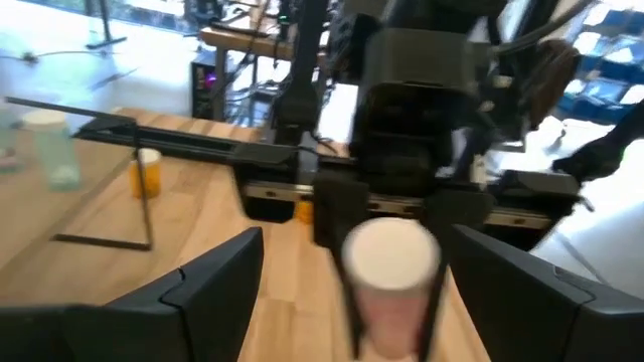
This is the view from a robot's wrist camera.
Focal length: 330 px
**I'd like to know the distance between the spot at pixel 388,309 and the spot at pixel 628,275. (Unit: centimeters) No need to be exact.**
273

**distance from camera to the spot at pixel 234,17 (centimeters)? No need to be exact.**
208

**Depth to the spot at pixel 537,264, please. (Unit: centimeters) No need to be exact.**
7

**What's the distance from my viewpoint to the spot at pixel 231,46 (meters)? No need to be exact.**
1.72

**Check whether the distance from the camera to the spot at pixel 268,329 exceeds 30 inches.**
No.

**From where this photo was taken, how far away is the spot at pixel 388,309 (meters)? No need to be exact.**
0.11

